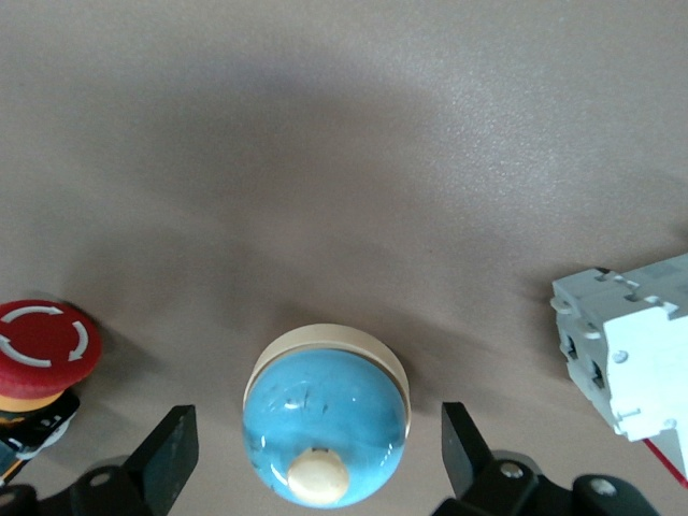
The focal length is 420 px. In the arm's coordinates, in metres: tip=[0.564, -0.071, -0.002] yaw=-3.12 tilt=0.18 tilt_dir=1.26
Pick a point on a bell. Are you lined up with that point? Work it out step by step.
Bell: pixel (324, 430)
Where the gripper would land: (319, 411)
Error right in the picture ~ 0.005 m
Error up in the picture ~ 0.017 m (measured parallel to the ground, though from here the point appears below the landing spot)
Picture right, in the arm's axes = (cos(yaw), sin(yaw)) = (cos(-3.12), sin(-3.12)) = (-1.000, -0.022)
Picture up, in the arm's axes = (-sin(yaw), cos(yaw)) = (0.022, -1.000)
Move = error right * picture right + error up * picture up = 0.005 * (-1.000, -0.022) + 0.017 * (0.022, -1.000) = (-0.005, -0.017) m
Target = tip + move = (0.564, -0.071) + (-0.005, -0.017) = (0.559, -0.088) m
Length of the move = sqrt((-0.005)**2 + (-0.017)**2) = 0.018 m
Lined up (within 0.02 m)? 0.018 < 0.02, so yes
